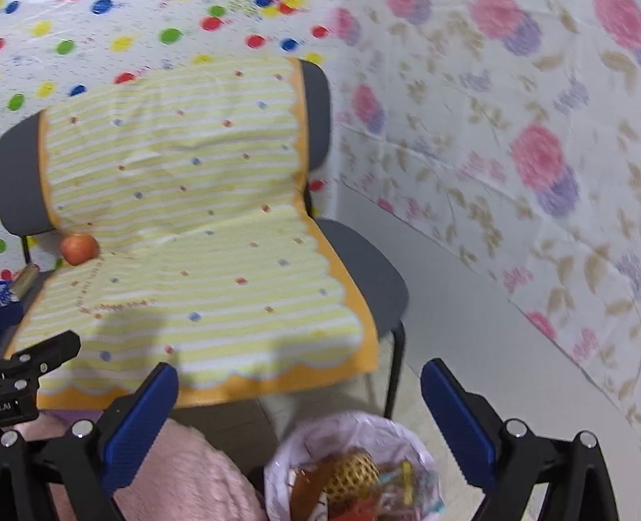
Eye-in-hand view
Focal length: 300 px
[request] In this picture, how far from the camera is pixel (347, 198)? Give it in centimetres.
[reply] 95.0 centimeters
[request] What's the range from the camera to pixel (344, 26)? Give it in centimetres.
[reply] 67.5 centimeters
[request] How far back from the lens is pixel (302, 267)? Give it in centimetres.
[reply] 46.9 centimeters
